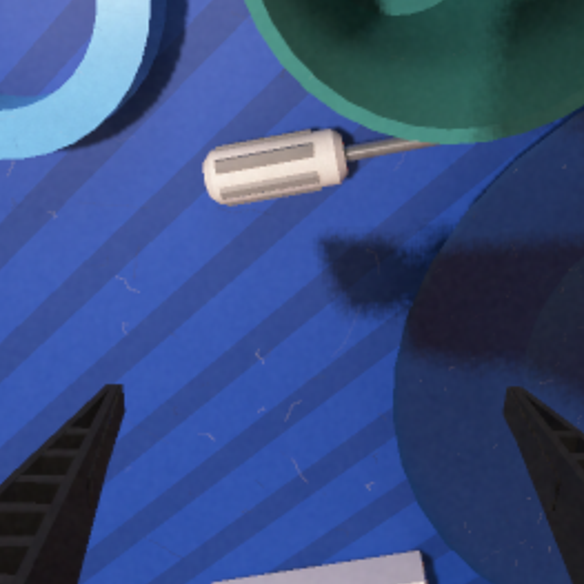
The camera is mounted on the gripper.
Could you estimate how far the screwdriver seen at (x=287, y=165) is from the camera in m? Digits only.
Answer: 0.224
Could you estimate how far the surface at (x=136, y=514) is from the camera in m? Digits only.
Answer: 0.327
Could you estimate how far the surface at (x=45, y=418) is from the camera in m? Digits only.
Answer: 0.303
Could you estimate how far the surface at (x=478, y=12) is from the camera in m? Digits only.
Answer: 0.185
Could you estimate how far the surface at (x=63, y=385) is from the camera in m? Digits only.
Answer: 0.294
